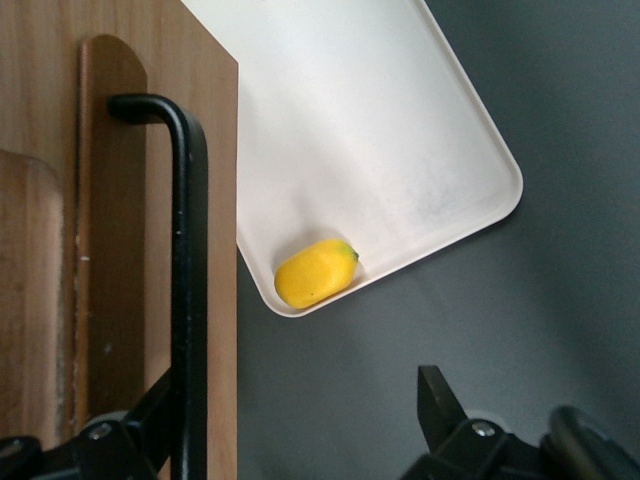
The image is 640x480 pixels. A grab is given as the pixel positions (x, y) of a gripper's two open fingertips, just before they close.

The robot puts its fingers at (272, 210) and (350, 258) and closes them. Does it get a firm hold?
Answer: No

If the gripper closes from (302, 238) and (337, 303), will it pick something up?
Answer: Yes

